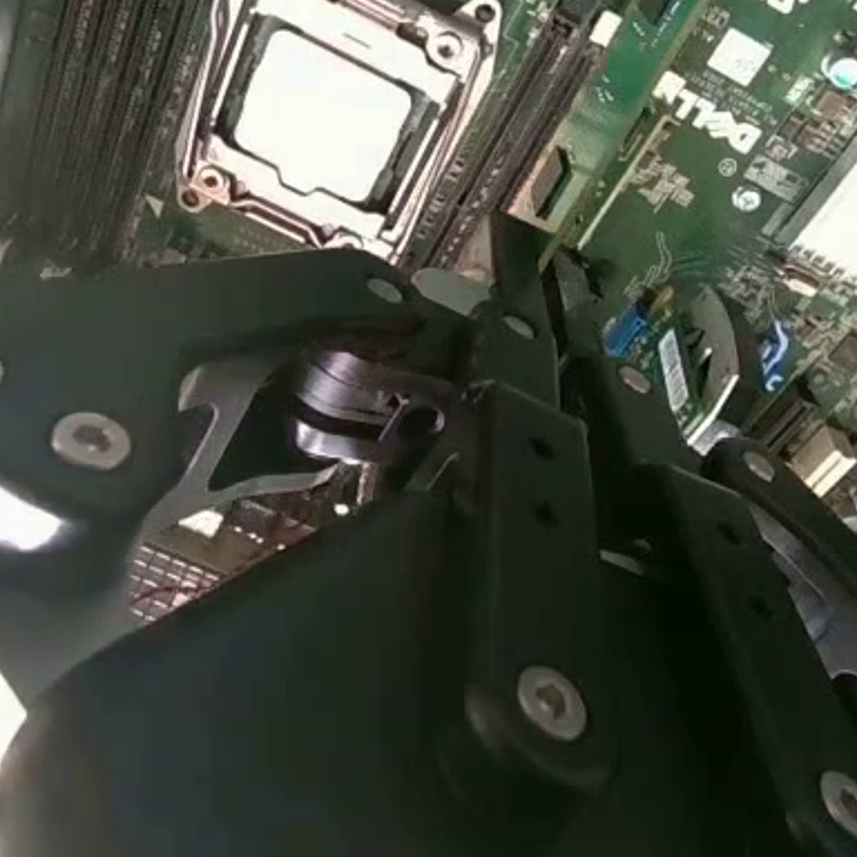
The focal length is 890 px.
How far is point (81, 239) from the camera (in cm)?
29.0
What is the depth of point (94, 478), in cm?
7.2
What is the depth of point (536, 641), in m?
0.070
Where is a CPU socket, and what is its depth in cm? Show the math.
Location: (338, 97)
Opposite edges: (210, 35), (457, 151)
Size in the image = √((457 - 210)² + (151 - 35)²) = 273 px
Real size ≈ 7.7 cm
Distance from the camera = focal length × real size / size in the image = 890 × 7.7 / 273 = 25.1 cm
